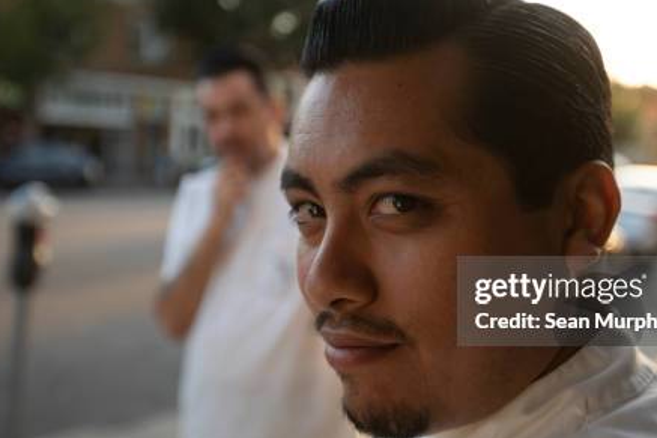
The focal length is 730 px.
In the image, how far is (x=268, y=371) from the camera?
1.99 meters

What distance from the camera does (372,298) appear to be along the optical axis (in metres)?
0.80

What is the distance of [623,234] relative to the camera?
179 centimetres

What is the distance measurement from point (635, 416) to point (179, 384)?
4753mm

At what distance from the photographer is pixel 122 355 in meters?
5.77

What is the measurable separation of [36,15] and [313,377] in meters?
18.1

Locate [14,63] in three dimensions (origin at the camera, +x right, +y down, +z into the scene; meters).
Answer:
(-7.66, -3.79, 18.20)

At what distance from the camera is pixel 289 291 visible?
2016 mm

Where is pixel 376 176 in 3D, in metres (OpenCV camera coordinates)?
(0.05, -0.05, 0.79)

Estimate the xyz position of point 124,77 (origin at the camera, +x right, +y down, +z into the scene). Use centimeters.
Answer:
(-595, -413, 2153)

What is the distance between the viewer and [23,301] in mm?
3540

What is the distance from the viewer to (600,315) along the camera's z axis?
79cm

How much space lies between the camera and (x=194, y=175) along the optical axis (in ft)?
7.91

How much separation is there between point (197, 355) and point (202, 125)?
31.8 inches

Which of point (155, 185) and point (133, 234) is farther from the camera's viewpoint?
point (155, 185)

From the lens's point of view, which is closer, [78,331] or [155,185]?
[78,331]

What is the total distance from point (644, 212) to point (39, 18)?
1866 cm

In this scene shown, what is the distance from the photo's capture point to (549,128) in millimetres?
793

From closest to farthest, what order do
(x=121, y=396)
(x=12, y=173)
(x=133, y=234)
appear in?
(x=121, y=396) → (x=133, y=234) → (x=12, y=173)

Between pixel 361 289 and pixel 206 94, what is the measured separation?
1673mm

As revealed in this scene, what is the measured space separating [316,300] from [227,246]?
1342 millimetres

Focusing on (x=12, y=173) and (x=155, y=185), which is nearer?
(x=12, y=173)

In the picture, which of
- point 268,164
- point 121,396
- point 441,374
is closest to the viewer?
point 441,374
